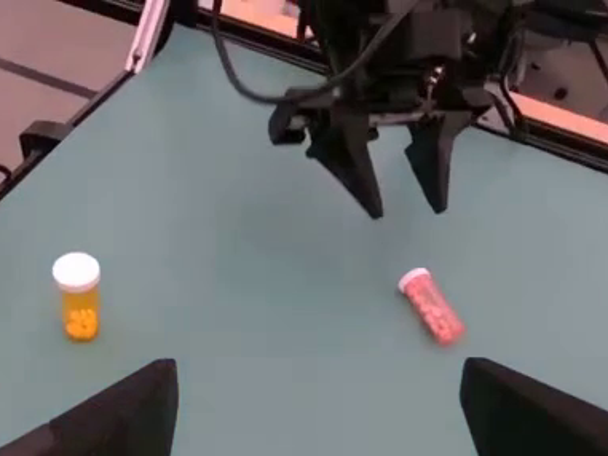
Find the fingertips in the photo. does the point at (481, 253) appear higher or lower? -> higher
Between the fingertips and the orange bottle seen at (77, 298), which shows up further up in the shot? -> the orange bottle seen at (77, 298)
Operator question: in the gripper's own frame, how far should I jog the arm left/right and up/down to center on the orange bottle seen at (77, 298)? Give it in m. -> left by 0.126 m and down by 0.059 m
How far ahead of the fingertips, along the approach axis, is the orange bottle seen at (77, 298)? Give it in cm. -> 19.2 cm
